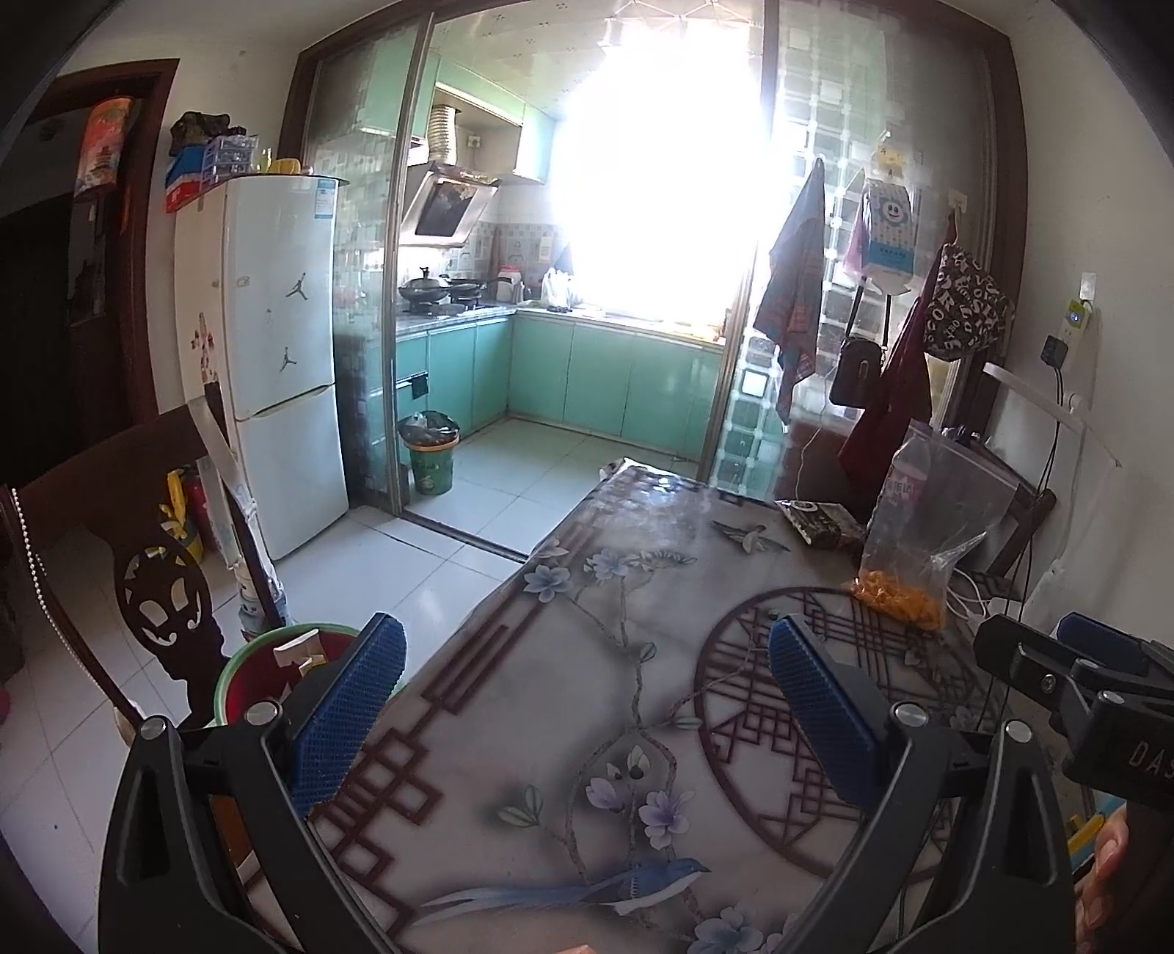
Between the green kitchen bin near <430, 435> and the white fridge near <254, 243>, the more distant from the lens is the green kitchen bin.
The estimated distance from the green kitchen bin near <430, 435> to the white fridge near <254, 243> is 1.203 meters.
